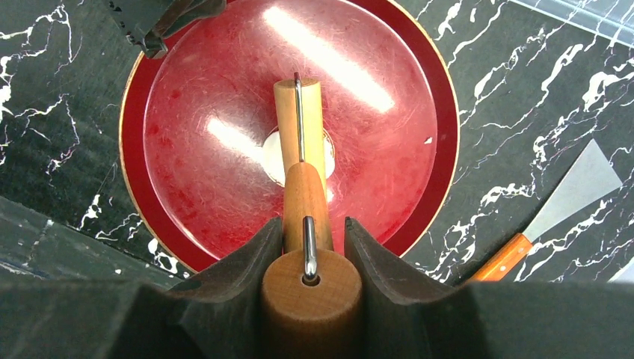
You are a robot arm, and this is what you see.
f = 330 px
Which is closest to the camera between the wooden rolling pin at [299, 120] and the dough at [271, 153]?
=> the wooden rolling pin
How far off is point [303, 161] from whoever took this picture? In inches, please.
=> 7.8 inches
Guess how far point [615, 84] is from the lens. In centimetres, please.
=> 33.6 centimetres
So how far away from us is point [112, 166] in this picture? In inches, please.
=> 11.6 inches
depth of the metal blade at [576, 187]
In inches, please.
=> 14.7 inches
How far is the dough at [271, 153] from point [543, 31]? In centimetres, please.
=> 28.5 centimetres
